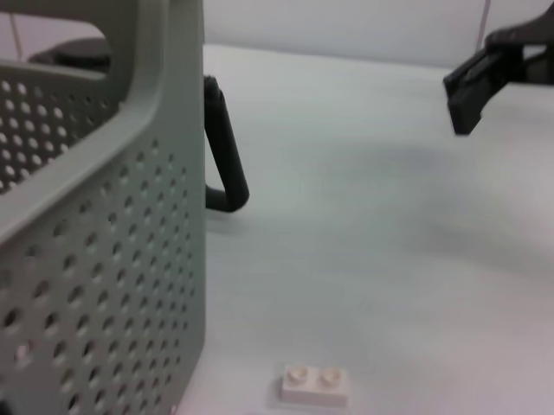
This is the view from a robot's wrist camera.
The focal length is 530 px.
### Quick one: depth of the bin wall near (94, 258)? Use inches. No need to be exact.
Roughly 6 in.

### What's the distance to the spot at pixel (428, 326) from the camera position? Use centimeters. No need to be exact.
Estimated at 30 cm.

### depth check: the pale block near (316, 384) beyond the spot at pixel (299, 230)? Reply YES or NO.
NO.

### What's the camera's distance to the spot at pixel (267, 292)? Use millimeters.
Its depth is about 319 mm.

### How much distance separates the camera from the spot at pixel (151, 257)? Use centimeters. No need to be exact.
18 cm from the camera.

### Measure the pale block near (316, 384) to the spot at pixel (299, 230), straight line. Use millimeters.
They're about 139 mm apart.

